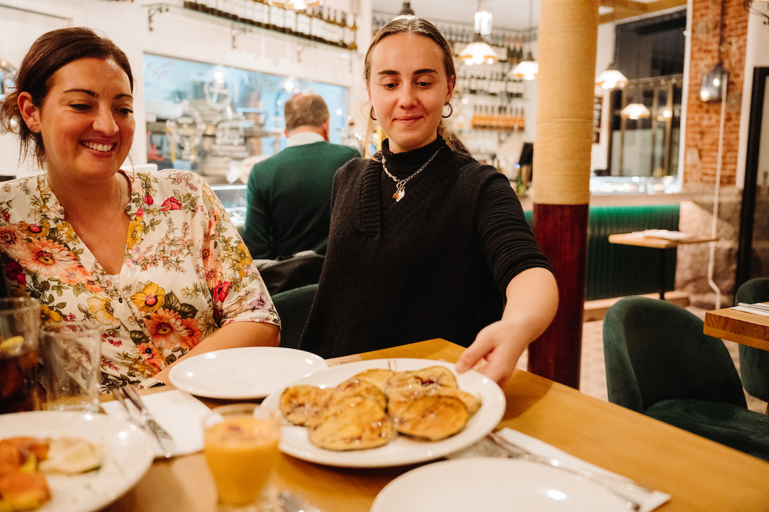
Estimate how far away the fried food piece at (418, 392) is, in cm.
89.2
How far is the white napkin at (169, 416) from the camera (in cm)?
94.9
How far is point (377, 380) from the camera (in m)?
1.000
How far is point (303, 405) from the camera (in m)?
0.893
